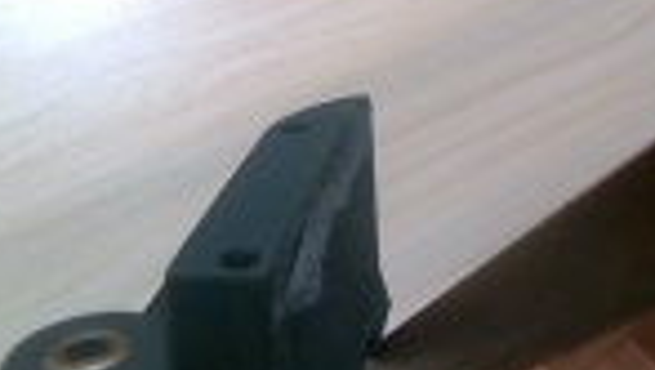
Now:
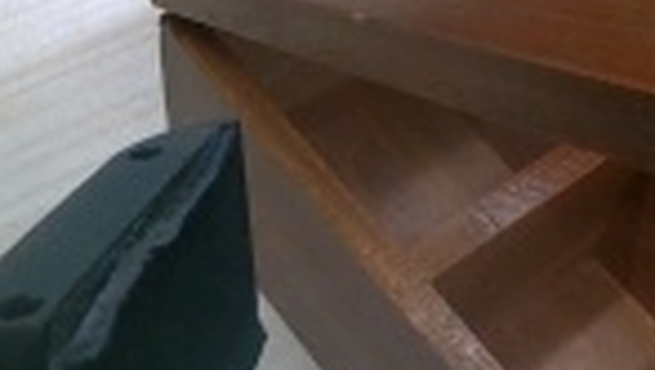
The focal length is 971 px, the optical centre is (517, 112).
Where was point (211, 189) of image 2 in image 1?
on the gripper
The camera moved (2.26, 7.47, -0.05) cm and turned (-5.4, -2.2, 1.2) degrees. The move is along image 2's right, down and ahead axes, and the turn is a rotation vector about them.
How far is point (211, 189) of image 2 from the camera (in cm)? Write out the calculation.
Match in image 1: it moves with the camera, so can't triangulate
Depth by eye ≈ 8.5 cm
